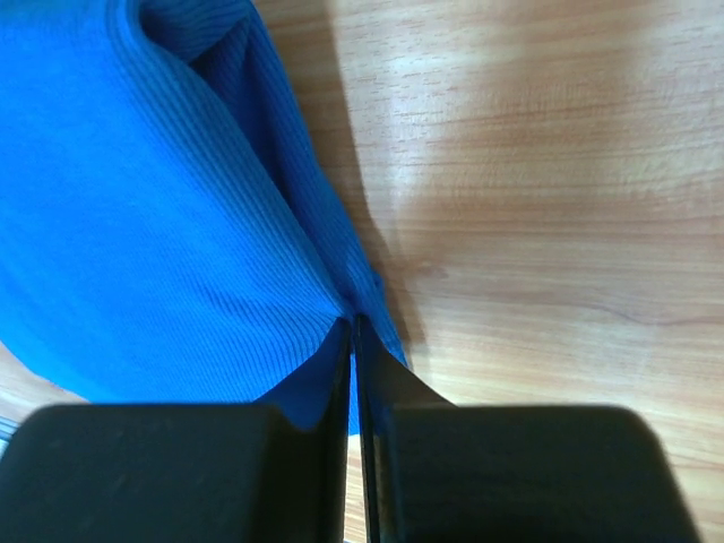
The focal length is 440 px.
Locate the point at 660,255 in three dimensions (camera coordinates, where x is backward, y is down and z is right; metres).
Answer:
(-0.106, -0.004, 0.074)

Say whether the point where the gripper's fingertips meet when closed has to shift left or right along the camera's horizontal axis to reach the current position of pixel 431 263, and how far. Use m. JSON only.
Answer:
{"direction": "right", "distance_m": 0.024}

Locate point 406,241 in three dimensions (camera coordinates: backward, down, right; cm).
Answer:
(-13.3, -0.9, 1.5)

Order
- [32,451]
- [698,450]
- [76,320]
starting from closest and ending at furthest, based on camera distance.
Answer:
[32,451], [698,450], [76,320]

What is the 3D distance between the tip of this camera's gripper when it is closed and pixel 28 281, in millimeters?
127

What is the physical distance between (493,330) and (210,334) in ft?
0.31

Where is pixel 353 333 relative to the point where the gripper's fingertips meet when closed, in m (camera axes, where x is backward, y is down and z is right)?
(0.015, -0.001, 0.000)

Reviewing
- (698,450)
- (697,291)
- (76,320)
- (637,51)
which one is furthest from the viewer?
(76,320)

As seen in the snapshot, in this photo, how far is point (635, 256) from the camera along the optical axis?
0.11 metres

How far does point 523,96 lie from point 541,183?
0.02m

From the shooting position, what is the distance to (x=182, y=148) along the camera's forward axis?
0.321 feet

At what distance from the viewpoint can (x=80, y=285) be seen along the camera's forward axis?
157 millimetres

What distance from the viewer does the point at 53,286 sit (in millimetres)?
163

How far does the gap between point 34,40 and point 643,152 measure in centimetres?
13.3

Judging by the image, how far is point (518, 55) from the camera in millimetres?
92

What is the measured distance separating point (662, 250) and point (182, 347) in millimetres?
151

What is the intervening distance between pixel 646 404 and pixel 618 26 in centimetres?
11.1

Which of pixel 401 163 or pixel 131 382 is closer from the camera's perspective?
pixel 401 163

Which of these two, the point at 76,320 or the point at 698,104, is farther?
the point at 76,320

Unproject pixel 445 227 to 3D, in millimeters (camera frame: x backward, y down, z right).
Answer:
(-125, -12, 25)

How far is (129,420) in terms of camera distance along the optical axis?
33 mm

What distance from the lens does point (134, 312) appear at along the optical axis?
15.7 cm

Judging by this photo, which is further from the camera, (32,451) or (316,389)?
(316,389)

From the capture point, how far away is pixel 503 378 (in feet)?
0.50

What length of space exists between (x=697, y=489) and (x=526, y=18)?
164 mm

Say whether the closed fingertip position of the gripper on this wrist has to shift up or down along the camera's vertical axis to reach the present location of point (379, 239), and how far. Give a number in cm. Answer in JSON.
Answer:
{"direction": "up", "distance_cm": 3.0}

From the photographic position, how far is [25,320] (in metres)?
0.18
